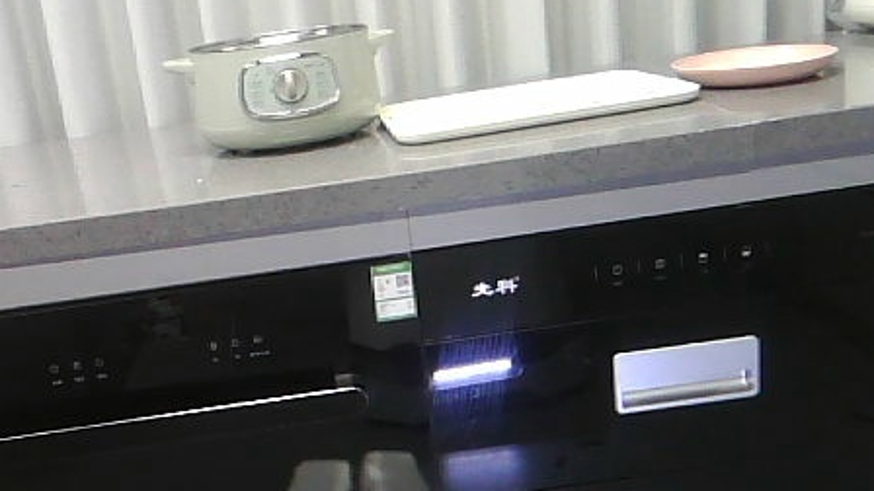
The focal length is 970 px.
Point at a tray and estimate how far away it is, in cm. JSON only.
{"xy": [537, 102], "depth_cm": 125.2}
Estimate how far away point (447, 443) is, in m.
1.09
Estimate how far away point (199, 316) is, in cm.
102.0
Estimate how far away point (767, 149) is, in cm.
100.4
